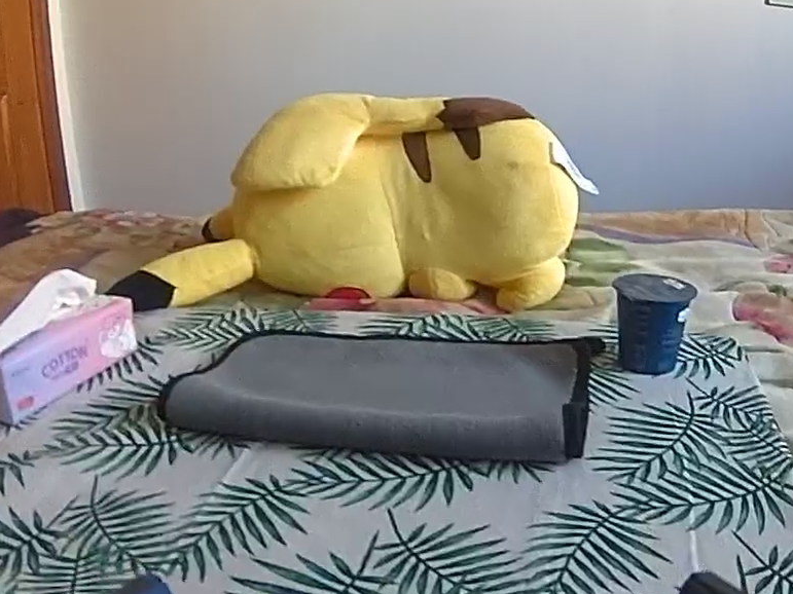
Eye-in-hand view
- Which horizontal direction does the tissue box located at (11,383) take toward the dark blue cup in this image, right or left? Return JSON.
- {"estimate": "right"}
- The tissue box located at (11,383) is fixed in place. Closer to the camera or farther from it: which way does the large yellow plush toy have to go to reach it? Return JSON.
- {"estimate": "closer"}
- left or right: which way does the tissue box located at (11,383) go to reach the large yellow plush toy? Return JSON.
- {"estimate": "right"}
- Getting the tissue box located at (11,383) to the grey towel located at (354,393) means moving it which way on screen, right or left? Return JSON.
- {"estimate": "right"}
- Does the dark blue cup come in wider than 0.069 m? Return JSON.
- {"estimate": false}
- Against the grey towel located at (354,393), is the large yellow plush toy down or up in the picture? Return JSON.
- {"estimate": "up"}
